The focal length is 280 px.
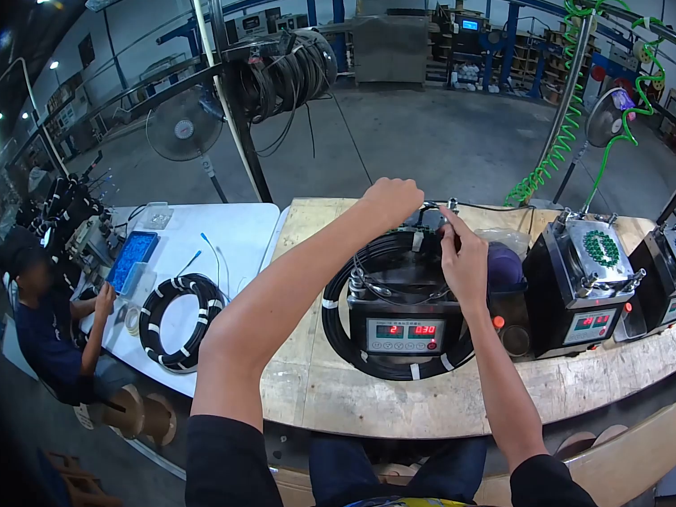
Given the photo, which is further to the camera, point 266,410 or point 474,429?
point 266,410

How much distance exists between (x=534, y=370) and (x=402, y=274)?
474 millimetres

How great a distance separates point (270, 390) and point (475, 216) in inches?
32.73

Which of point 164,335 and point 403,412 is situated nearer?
point 403,412

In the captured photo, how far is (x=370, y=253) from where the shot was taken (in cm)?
44.0

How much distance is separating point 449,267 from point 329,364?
412 millimetres

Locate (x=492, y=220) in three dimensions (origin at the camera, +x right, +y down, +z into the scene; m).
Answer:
(0.521, -0.107, 0.825)

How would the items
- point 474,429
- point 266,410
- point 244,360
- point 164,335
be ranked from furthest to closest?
1. point 164,335
2. point 266,410
3. point 474,429
4. point 244,360

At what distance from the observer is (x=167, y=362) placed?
616 millimetres

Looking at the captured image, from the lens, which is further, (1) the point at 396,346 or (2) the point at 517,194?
(2) the point at 517,194

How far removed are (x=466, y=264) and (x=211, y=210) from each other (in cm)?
106.7

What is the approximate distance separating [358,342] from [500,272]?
39.4 cm

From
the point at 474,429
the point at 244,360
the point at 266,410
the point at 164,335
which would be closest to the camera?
the point at 244,360

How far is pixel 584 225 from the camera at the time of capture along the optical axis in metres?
0.437

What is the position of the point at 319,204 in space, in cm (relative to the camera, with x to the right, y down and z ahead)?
(-7.0, -17.5, 98.4)

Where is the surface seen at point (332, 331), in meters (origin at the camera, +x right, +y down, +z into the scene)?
(-0.012, 0.147, 0.504)

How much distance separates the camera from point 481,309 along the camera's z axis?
35.1 centimetres

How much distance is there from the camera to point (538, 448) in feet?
0.764

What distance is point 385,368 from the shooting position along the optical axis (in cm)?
51.2

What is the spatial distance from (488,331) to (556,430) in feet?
4.438

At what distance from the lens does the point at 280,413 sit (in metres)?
0.580

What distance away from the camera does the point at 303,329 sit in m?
0.704

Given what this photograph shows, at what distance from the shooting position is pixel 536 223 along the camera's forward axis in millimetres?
782
